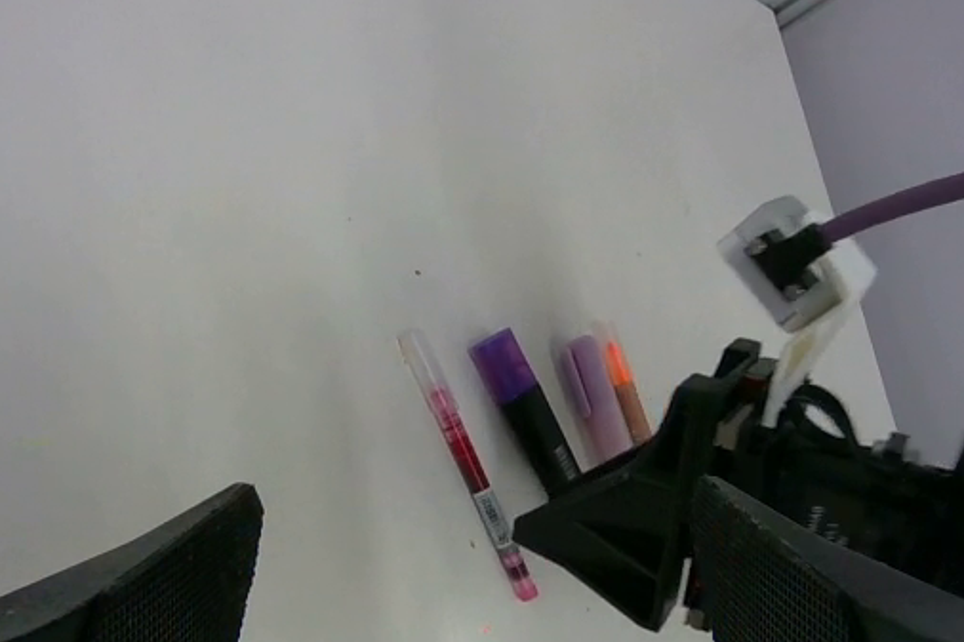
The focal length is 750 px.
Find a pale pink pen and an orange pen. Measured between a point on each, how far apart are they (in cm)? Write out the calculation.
Pale pink pen: at (416, 351), depth ≈ 36.1 cm
Orange pen: at (614, 357), depth ≈ 45.4 cm
Offset across the image ≈ 11.2 cm
Depth offset = 45.4 − 36.1 = 9.3 cm
Distance = √(offset across the image² + depth offset²) = √(11.2² + 9.3²) = 14.6 cm
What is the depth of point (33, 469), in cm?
24.6
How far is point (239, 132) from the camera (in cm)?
33.0
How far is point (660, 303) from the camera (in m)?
0.512
